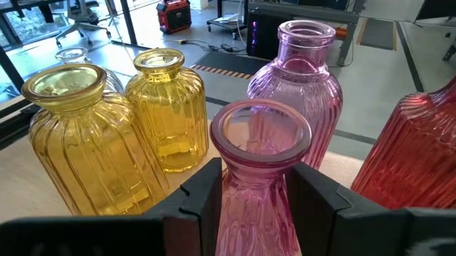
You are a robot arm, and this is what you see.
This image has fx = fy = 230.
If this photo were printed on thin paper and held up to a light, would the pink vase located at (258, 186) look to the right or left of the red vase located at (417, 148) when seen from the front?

left

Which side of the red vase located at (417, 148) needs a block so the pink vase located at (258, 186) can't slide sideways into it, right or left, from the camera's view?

left

